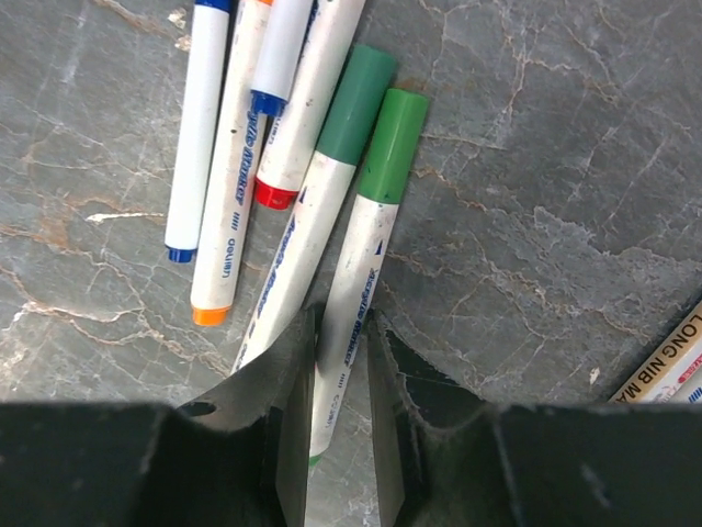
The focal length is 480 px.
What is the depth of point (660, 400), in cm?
14.6
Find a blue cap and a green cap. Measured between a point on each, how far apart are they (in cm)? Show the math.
Blue cap: pixel (269, 104), depth ≈ 12.5 cm
Green cap: pixel (366, 76), depth ≈ 12.6 cm
Offset across the image ≈ 2.7 cm
Depth offset = 12.6 − 12.5 = 0.1 cm
Straight-line distance = √(offset across the image² + depth offset²) = √(2.7² + 0.1²) = 2.7 cm
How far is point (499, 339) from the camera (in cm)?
15.3
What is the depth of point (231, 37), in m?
0.131
